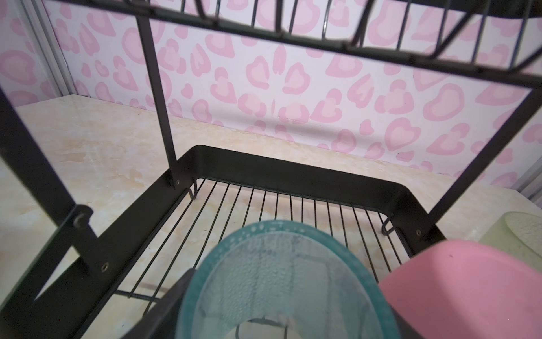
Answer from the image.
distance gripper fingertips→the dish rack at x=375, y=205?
The gap is 22.6 centimeters.

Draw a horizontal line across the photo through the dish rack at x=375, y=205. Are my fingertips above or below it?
The fingertips appear below the dish rack at x=375, y=205 in the photo.

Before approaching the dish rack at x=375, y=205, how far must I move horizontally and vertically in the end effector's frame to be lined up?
You'd move 15.1 centimeters to the right and 7.2 centimeters down.

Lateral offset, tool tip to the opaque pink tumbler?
Close to 7.8 centimeters to the right.

